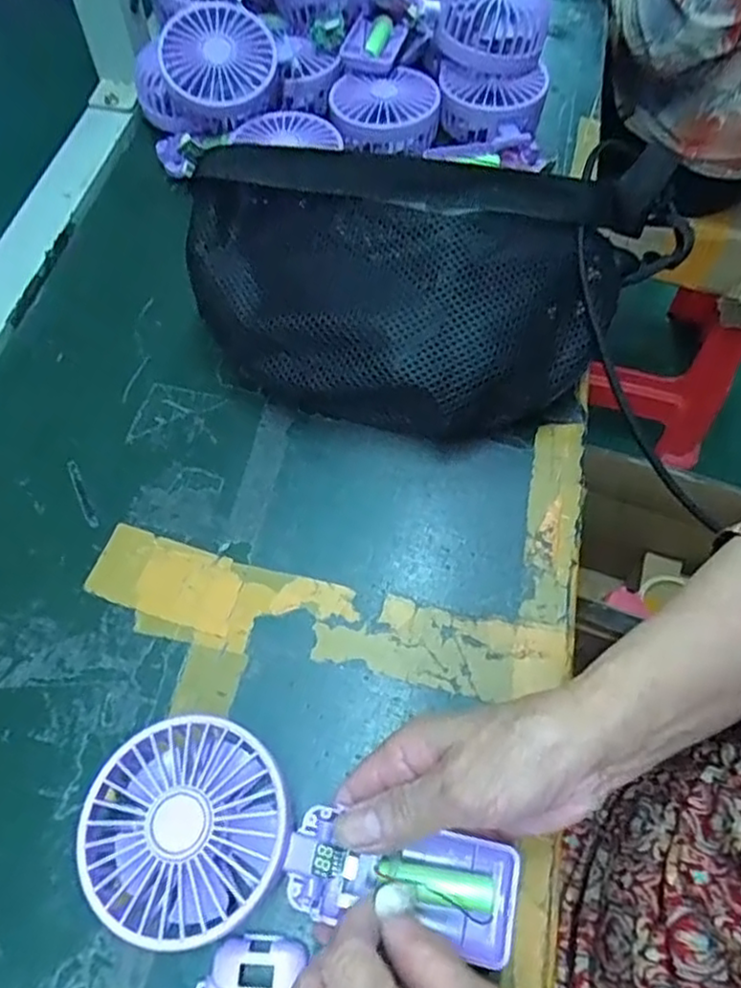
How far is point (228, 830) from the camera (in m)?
0.268
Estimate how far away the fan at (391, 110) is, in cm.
52.4
